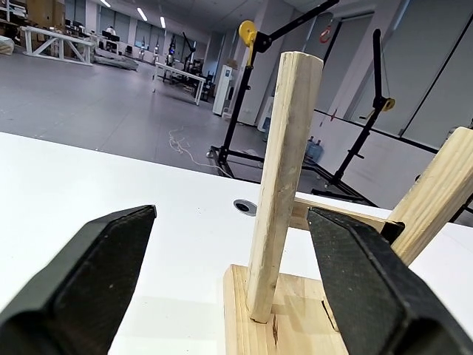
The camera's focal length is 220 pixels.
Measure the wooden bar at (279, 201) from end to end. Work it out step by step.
Physical size: about 19.7 cm
Edges: (261, 321), (303, 53)
Apparent size = sqrt((303 - 261)^2 + (321 - 53)^2) = 271 px
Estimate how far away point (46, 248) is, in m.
0.237
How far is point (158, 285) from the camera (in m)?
0.238
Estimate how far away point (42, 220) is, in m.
0.265
